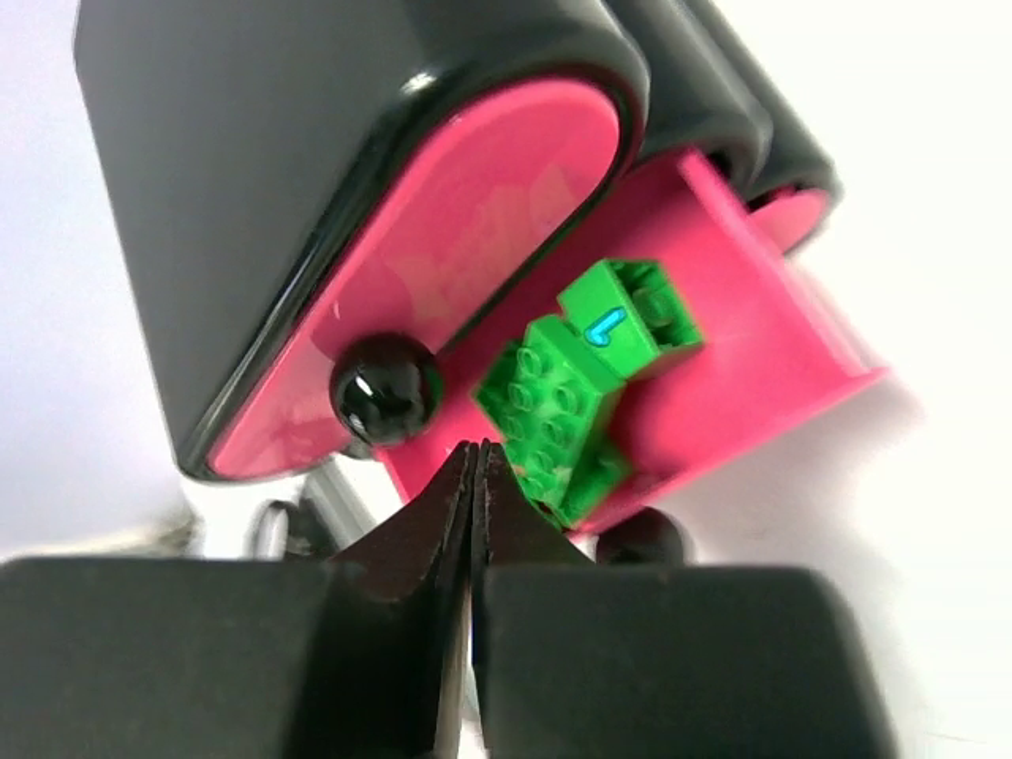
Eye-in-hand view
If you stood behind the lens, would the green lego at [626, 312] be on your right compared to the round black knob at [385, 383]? Yes.
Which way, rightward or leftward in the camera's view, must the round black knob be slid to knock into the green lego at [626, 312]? Rightward.
